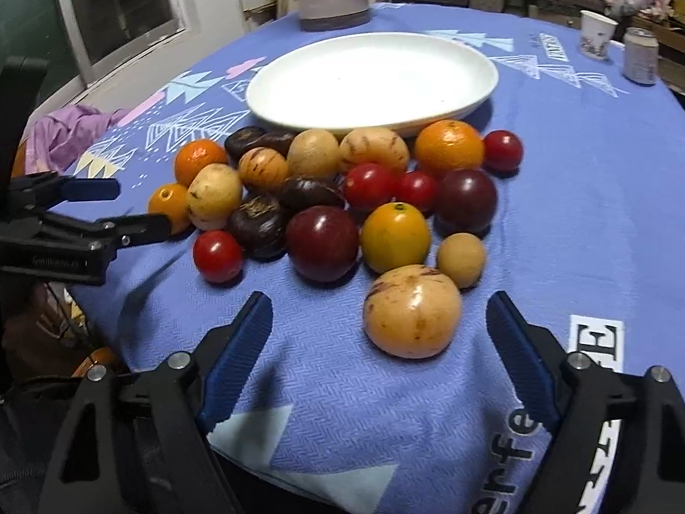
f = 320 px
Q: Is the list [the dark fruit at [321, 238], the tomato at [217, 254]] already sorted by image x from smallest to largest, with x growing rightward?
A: no
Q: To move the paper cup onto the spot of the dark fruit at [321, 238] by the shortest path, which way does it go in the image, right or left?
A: left
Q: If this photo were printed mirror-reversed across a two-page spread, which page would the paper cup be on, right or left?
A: left
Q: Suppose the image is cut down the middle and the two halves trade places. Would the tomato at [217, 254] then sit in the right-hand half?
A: yes
